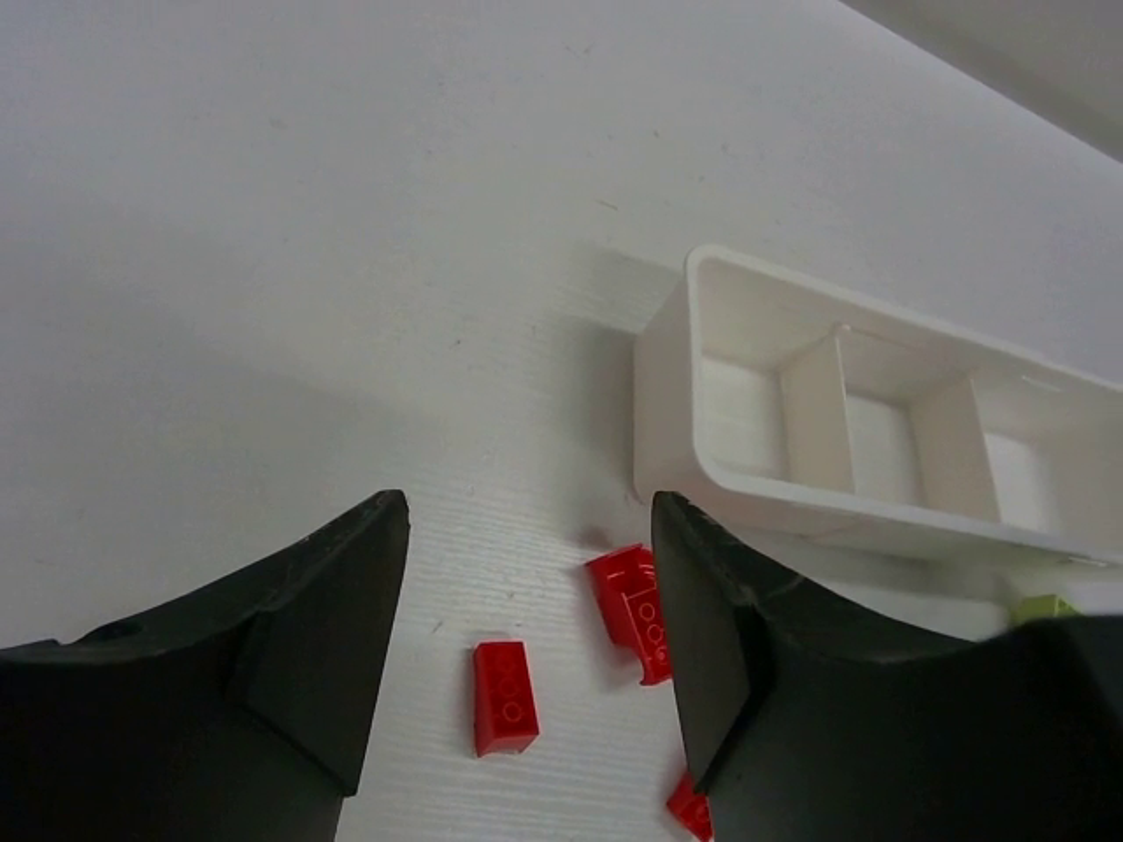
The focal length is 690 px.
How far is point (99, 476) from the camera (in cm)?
20.9
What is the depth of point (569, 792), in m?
0.23
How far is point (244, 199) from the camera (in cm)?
25.9
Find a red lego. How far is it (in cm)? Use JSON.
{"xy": [504, 711], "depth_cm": 21.6}
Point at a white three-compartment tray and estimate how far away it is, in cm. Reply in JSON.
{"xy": [832, 416], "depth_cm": 29.5}
